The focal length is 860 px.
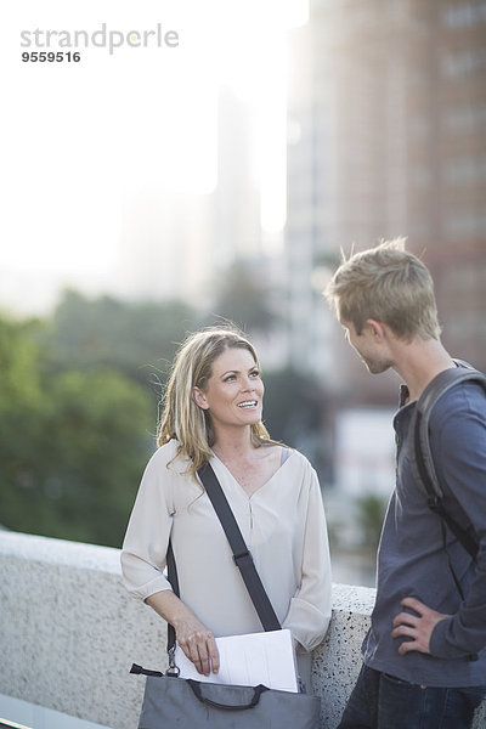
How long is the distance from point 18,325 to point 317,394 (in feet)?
145

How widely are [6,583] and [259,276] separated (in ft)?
249

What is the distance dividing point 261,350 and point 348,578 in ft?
113

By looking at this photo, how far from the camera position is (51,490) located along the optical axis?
3155 centimetres

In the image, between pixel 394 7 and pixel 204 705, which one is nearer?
pixel 204 705

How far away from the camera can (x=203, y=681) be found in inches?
87.3

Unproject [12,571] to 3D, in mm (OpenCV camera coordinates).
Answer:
(-876, 788, 3270)

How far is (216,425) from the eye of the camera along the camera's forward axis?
2.43 m

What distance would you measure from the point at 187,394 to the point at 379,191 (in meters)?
74.5

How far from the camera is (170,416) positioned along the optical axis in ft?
8.18

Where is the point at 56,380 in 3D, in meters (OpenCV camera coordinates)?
(-8.55, 0.75, 39.41)

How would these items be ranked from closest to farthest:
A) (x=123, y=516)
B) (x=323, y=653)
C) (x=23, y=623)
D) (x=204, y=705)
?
(x=204, y=705)
(x=323, y=653)
(x=23, y=623)
(x=123, y=516)

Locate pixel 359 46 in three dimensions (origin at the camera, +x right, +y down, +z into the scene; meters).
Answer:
(10.40, -28.49, 77.06)

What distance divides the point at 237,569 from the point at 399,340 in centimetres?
85

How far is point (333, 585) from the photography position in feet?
9.12

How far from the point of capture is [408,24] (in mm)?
74688

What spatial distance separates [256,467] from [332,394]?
7048 centimetres

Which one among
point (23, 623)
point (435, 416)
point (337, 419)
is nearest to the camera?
point (435, 416)

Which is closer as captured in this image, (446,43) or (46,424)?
(46,424)

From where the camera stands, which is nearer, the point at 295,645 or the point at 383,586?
the point at 383,586

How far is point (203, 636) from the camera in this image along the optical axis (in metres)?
2.21

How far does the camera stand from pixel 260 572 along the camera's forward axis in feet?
7.50

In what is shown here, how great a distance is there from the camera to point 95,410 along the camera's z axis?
31.4 metres
